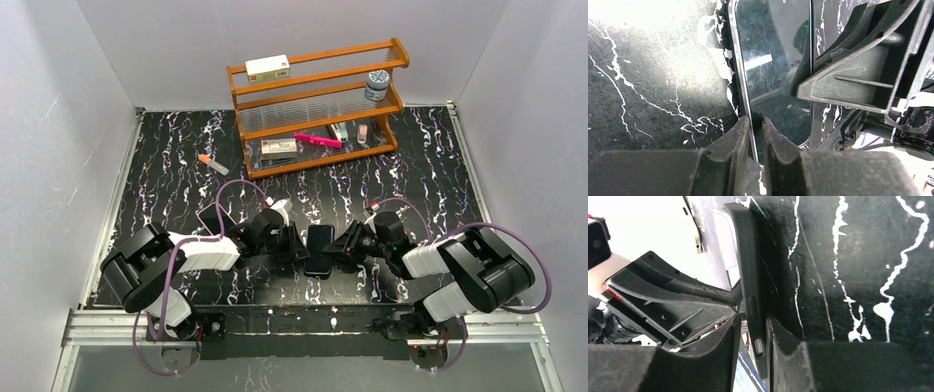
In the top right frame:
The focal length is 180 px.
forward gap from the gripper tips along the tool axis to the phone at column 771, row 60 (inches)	1.3
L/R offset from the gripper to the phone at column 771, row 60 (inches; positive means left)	-0.5
